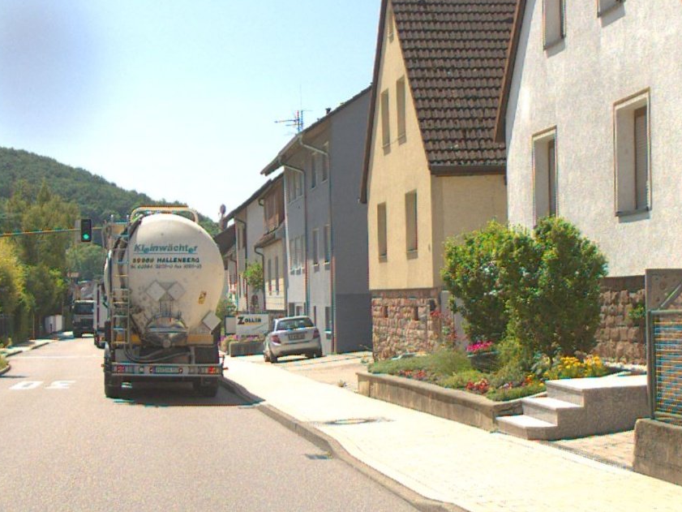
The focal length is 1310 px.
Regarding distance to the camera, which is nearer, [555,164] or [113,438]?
[113,438]

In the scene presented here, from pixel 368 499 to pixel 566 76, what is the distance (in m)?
10.9

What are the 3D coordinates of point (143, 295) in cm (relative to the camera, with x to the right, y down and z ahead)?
(-401, 76, 2640)

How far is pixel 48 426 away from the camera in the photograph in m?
19.8

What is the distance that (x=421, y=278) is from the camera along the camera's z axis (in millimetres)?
31060

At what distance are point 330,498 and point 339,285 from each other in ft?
108

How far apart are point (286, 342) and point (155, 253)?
17.4 m

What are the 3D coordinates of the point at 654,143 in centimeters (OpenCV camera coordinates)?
(406, -139, 1736)

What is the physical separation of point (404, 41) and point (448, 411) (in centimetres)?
1554

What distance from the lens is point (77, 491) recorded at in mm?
11876

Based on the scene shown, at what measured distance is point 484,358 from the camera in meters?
19.4

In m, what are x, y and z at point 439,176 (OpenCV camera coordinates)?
(2.22, -1.69, 29.79)

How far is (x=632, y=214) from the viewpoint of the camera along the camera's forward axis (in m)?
18.2

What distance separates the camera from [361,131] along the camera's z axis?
44.8m

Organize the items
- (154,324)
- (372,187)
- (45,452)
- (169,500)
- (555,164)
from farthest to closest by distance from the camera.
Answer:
(372,187) > (154,324) > (555,164) > (45,452) > (169,500)

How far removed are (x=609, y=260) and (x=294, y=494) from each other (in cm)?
699

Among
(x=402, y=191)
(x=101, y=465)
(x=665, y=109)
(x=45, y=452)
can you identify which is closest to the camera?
(x=101, y=465)

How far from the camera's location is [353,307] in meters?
44.6

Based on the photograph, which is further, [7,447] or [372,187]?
[372,187]

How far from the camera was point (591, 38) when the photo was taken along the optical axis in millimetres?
19657

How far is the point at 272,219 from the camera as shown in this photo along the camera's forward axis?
62572 mm

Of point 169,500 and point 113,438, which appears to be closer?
point 169,500

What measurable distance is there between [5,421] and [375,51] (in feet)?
56.2
